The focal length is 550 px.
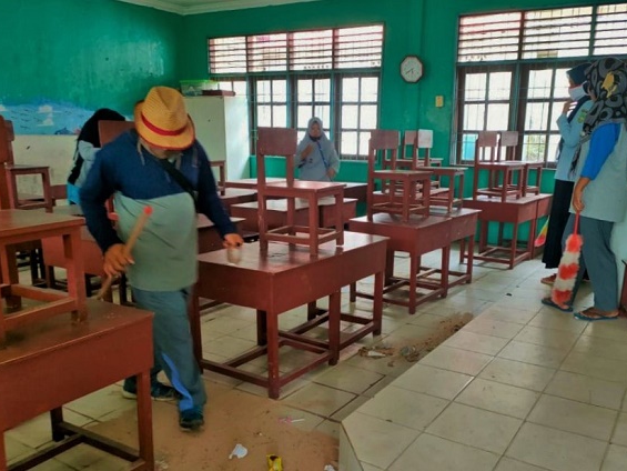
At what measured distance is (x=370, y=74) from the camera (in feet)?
23.8

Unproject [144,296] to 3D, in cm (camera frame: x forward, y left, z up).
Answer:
(232, 71, -26)

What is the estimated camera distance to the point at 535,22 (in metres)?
6.15

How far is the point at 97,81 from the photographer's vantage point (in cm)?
749

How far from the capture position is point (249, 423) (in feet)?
8.48

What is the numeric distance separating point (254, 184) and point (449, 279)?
88.7 inches

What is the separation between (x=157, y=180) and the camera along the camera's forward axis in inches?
86.4

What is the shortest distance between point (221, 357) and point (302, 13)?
18.6 feet

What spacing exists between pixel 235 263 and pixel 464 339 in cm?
142

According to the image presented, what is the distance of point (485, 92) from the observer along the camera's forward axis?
6.59m

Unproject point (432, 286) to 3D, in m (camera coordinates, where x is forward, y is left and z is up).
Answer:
(4.66, -1.01, -0.43)

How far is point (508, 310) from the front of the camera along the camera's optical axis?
3713mm

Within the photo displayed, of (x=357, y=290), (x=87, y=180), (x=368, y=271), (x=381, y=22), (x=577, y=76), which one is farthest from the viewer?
(x=381, y=22)

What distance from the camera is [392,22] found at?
6.92 m

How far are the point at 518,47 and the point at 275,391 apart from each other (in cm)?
521

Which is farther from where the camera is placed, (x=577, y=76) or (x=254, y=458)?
(x=577, y=76)

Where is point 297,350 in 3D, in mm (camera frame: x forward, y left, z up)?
(3491, 99, -730)

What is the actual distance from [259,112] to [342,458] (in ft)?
22.2

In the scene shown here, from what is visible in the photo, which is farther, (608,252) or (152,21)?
(152,21)

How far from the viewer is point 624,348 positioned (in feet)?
10.1

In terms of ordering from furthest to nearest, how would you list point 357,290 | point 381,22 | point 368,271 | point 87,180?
point 381,22, point 357,290, point 368,271, point 87,180

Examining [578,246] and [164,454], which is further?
[578,246]

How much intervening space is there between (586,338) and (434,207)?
6.84 ft
